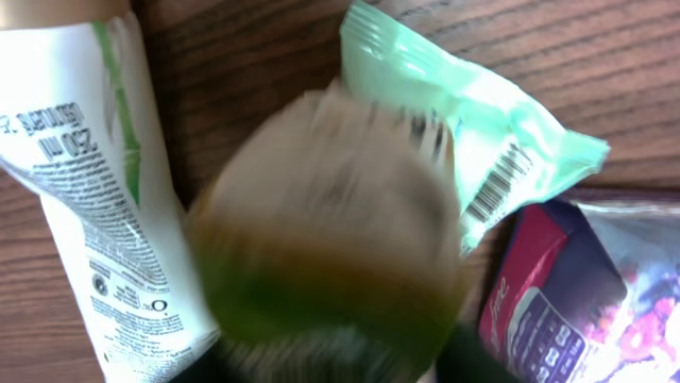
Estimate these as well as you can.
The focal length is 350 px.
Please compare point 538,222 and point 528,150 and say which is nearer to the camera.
Should be point 528,150.
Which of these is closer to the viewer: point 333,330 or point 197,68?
Point 333,330 sits closer.
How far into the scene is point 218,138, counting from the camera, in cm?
It's roughly 12.6 cm from the lens.
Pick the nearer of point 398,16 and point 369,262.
Point 369,262 is in front.
